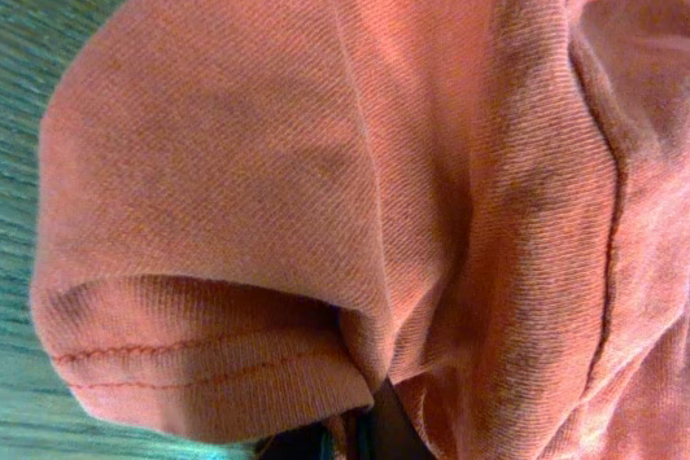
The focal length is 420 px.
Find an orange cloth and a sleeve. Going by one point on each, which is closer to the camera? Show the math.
Orange cloth: pixel (414, 188), depth ≈ 9.0 cm
Sleeve: pixel (209, 213), depth ≈ 6.9 cm
Depths: 6.9 < 9.0
Answer: sleeve
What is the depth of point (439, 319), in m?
0.105
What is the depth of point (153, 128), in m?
0.065
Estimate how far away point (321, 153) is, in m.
0.073
